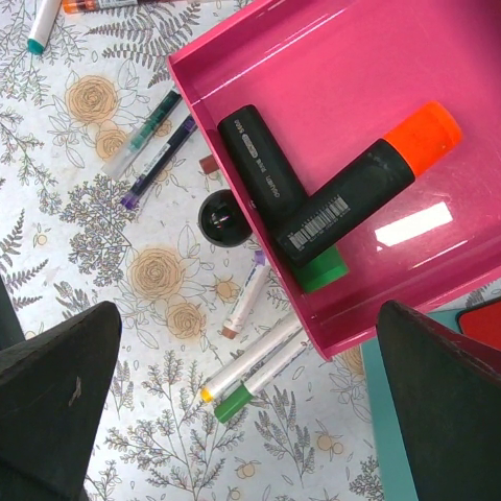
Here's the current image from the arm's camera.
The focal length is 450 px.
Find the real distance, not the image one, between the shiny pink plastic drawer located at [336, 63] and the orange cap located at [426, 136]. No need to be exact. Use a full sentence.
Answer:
The Euclidean distance from the shiny pink plastic drawer located at [336, 63] to the orange cap located at [426, 136] measures 6 cm.
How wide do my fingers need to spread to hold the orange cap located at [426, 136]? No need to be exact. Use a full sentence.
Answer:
From the image, the width of the orange cap located at [426, 136] is estimated at 3 cm.
